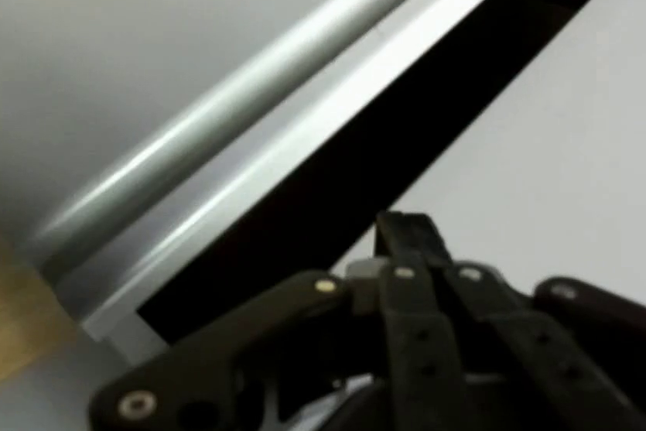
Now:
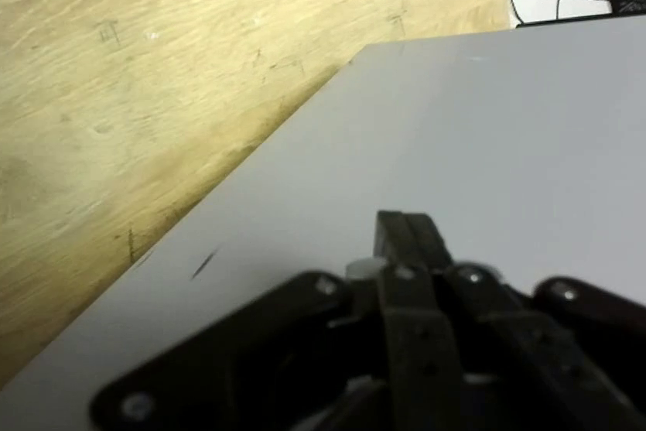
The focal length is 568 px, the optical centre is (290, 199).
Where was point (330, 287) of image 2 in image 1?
on the gripper
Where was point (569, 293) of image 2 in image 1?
on the gripper
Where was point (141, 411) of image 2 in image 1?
on the gripper
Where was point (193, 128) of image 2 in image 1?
out of view
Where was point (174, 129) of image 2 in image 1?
out of view
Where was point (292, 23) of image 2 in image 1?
out of view
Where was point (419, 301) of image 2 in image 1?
on the gripper
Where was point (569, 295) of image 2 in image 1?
on the gripper
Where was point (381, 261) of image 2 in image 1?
on the gripper
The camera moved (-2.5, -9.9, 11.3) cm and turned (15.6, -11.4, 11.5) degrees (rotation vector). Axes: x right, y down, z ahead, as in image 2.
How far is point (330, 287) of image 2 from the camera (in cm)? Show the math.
Match in image 1: it moves with the camera, so can't triangulate
Depth by eye: about 12.0 cm
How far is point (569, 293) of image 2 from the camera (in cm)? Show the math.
Match in image 1: it moves with the camera, so can't triangulate
Depth by eye: about 11.8 cm
